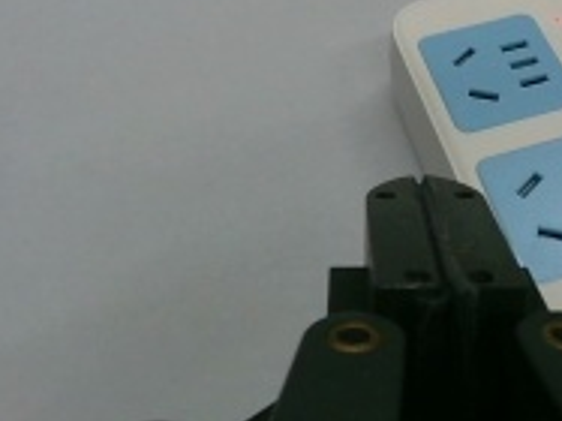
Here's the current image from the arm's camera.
**Question:** Let me know the depth of the spot at pixel (446,335). Report lengths in cm. Return JSON.
**Answer:** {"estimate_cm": 8.0}

**Question:** From the camera's point of view, which is nearer: the spot at pixel (464,290) or the spot at pixel (299,242)? Return JSON.
**Answer:** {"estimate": "spot at pixel (464,290)"}

**Question:** Which is nearer in depth, the spot at pixel (223,10) or the spot at pixel (353,347)? Return JSON.
**Answer:** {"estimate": "spot at pixel (353,347)"}

